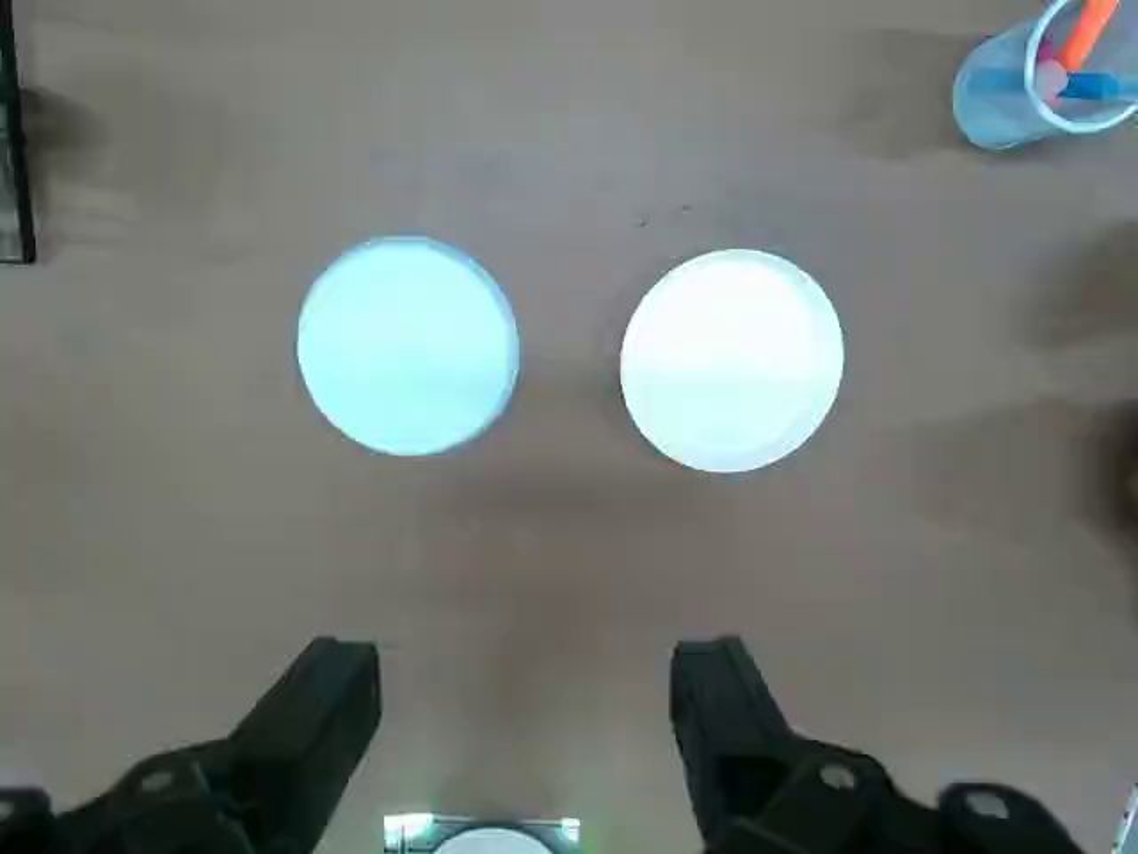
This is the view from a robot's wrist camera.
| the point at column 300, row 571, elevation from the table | 0.0 inches |
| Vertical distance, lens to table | 22.6 inches |
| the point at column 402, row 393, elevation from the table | 0.9 inches |
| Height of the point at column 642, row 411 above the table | 0.6 inches |
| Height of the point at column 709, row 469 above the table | 0.6 inches |
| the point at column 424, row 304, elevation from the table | 0.9 inches |
